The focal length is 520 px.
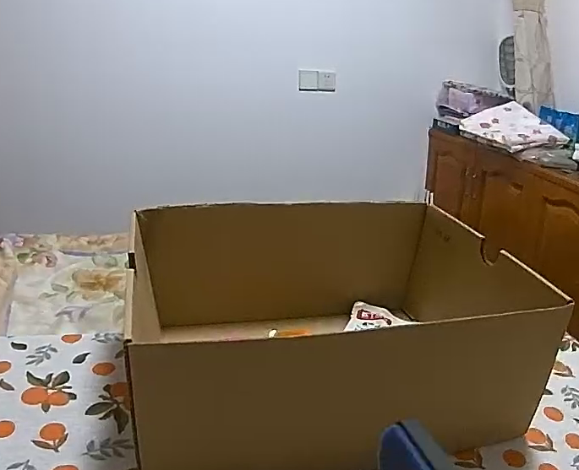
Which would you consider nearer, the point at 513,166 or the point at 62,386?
the point at 62,386

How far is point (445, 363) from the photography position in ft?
1.03

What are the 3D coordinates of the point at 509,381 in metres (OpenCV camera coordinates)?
(0.164, 0.101, 0.345)

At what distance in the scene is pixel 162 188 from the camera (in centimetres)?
221.1

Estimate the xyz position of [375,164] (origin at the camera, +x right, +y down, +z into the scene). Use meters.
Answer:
(0.418, -0.339, 2.461)

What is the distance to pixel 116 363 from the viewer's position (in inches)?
17.54

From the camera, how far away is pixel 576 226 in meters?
1.57

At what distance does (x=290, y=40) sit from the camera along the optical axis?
2154 millimetres

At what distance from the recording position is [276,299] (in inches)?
20.97

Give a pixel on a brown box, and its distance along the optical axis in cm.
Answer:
(347,387), 30.0 cm

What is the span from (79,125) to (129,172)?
0.979ft

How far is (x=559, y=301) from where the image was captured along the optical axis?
0.35m

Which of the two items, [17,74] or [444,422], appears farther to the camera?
[17,74]

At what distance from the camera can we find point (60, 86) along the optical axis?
193.0 centimetres

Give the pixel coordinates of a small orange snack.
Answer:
(294, 332)

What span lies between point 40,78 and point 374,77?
4.796 ft

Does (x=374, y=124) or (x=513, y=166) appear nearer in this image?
(x=513, y=166)

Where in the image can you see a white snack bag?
(374, 320)

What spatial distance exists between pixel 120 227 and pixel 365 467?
204.2cm

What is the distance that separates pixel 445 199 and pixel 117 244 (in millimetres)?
1573
